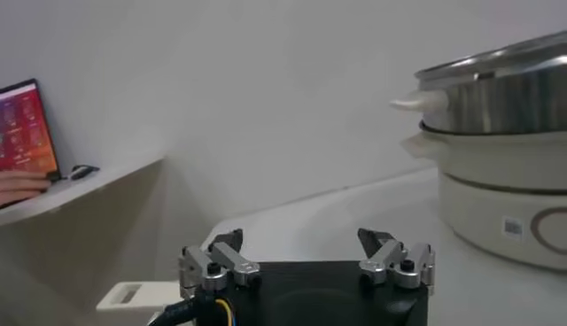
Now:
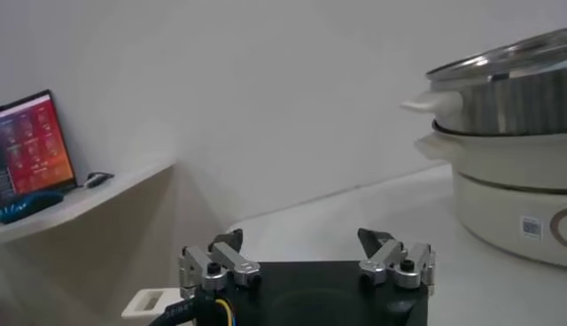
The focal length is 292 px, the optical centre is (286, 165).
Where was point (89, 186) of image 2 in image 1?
[73, 178]
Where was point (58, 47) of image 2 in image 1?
[45, 35]
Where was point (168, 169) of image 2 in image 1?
[156, 164]
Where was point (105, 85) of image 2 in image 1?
[94, 76]
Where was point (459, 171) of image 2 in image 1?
[445, 171]
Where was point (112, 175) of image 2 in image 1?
[98, 169]
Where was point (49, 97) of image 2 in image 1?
[34, 86]
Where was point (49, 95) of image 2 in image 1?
[35, 84]
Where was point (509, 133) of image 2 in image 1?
[494, 132]
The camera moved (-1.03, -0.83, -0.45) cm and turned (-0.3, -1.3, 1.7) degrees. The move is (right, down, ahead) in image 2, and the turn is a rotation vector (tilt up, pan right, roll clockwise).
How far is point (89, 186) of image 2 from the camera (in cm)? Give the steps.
In image 1: (73, 178)
Lens distortion: small
Without the rotation = (73, 178) rotated by (0.3, 1.3, -1.7) degrees = (83, 182)
Shift in x = 83 - 89 = -6 px, too small to triangulate
Estimated depth ~ 62.9 cm
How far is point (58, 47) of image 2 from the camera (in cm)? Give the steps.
In image 1: (45, 35)
Lens distortion: small
Without the rotation = (45, 35) rotated by (0.3, 1.3, -1.7) degrees = (52, 43)
Shift in x = 52 - 58 = -6 px, too small to triangulate
Estimated depth ~ 70.8 cm
